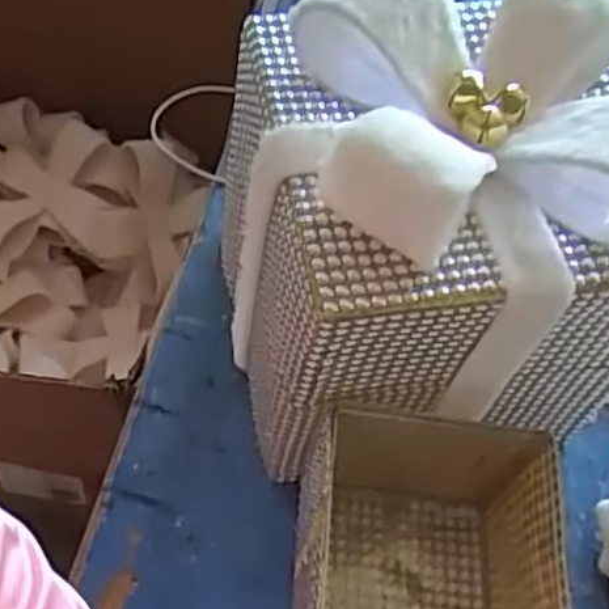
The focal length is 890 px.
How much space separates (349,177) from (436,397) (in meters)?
0.20

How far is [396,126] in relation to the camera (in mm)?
545

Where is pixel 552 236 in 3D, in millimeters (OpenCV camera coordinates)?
(156, -43, 585)

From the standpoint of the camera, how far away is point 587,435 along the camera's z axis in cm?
83.9

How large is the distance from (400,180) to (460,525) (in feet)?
1.14

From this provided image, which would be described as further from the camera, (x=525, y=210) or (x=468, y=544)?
(x=468, y=544)

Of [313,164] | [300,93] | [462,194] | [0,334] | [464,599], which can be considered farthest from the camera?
[0,334]

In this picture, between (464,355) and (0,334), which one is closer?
(464,355)

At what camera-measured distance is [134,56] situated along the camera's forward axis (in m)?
1.47

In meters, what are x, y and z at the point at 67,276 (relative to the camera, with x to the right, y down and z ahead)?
(-0.431, -0.050, 1.575)

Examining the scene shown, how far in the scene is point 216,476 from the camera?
2.430 ft

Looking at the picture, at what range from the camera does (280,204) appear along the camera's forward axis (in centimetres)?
59.6

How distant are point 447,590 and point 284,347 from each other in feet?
0.85

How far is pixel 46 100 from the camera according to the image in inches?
64.52

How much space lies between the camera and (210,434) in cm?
76.1

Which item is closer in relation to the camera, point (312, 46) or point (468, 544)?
point (312, 46)

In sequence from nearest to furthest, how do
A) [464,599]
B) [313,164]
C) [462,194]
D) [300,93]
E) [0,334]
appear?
1. [462,194]
2. [313,164]
3. [300,93]
4. [464,599]
5. [0,334]

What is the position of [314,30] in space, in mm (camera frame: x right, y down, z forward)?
(6, -186, 614)

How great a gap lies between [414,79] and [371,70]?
3.7 centimetres

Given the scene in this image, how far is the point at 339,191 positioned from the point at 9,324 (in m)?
1.07

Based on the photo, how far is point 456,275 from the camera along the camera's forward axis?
1.845 feet

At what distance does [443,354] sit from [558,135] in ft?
0.53

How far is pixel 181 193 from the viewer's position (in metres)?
1.56
